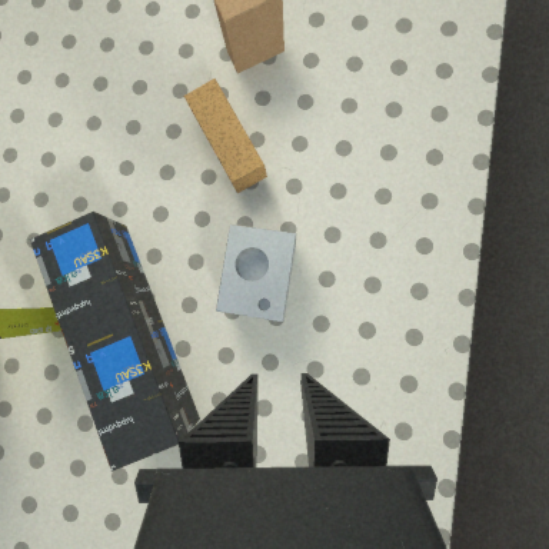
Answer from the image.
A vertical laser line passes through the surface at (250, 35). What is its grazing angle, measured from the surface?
0 degrees
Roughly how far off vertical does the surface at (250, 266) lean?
90 degrees
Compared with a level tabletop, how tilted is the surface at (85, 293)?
0 degrees
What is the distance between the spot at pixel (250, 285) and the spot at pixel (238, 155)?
10.2 centimetres
